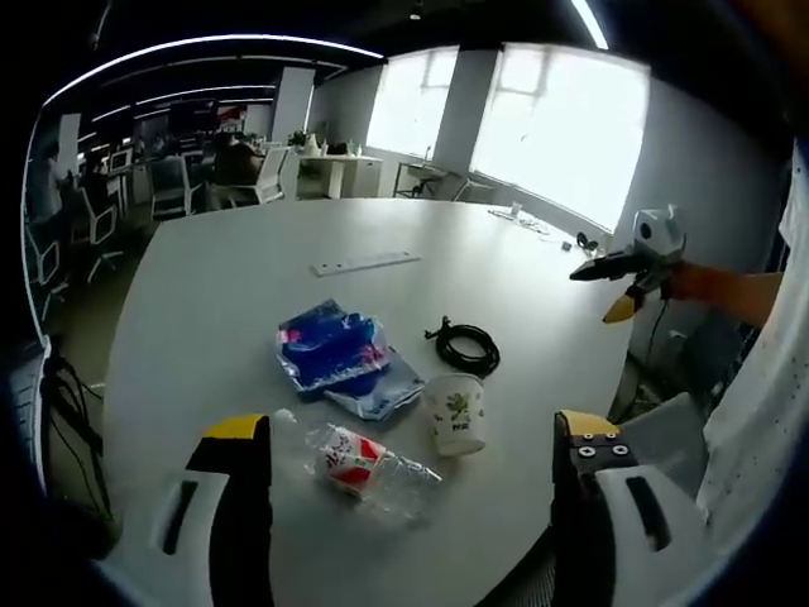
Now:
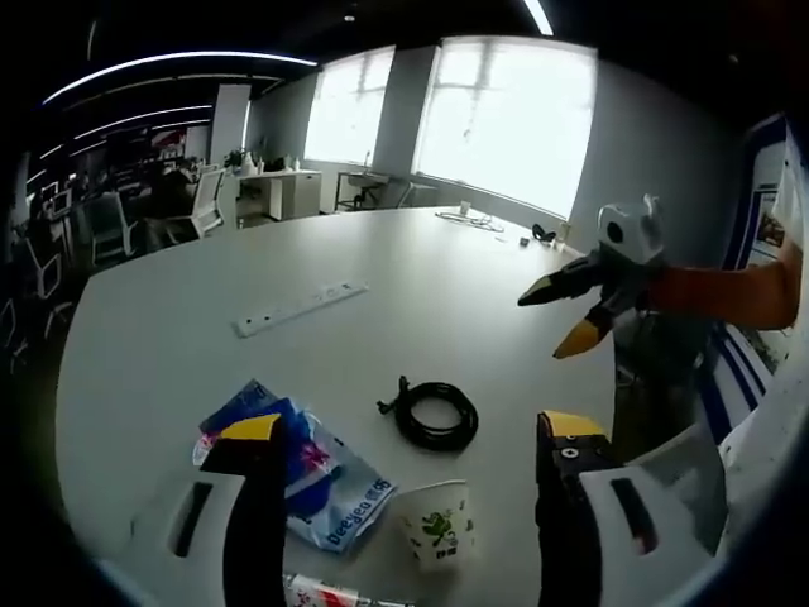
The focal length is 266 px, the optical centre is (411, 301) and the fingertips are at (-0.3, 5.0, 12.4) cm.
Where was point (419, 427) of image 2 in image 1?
[454, 352]
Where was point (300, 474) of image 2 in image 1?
[358, 363]
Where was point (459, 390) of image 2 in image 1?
[488, 334]
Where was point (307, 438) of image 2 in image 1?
[369, 339]
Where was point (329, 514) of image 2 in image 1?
[374, 397]
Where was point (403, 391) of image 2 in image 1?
[445, 326]
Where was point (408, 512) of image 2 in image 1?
[437, 392]
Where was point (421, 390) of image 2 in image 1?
[459, 329]
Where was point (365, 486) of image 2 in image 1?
[406, 381]
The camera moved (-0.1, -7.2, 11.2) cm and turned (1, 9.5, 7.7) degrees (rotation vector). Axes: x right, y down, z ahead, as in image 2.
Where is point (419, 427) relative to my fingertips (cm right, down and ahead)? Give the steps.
In image 1: (454, 352)
Lens distortion: too large to triangulate
Depth ≈ 29.6 cm
Right of the camera ≈ 0.9 cm
Down from the camera ≈ 15.2 cm
Offset = (right, down, depth) - fingertips = (0.9, 15.2, 29.6) - (-0.3, 5.0, 12.4) = (1.2, 10.2, 17.2) cm
Would closing now pinch that exact spot? no
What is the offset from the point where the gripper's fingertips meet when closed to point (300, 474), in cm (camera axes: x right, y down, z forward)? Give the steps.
In image 1: (358, 363)
Lens distortion: too large to triangulate
Depth ≈ 20.2 cm
Right of the camera ≈ -10.9 cm
Down from the camera ≈ 16.9 cm
Offset = (right, down, depth) - fingertips = (-10.9, 16.9, 20.2) - (-0.3, 5.0, 12.4) = (-10.6, 11.9, 7.8) cm
Would closing now pinch that exact spot? no
